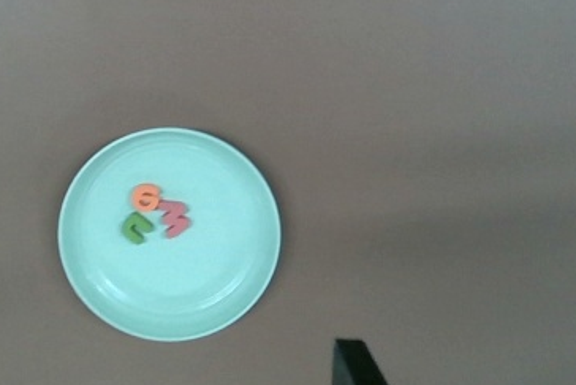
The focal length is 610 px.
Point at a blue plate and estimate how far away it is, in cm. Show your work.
Pixel: (182, 285)
Edge pixels: (59, 234), (280, 234)
Size in pixels = 280 - 59 = 221 px
Real size ≈ 19.9 cm
Depth = focal length * real size / size in pixels = 610 * 19.9 / 221 = 54.9 cm
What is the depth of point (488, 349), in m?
0.582
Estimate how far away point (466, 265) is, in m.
0.571
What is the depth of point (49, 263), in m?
0.579
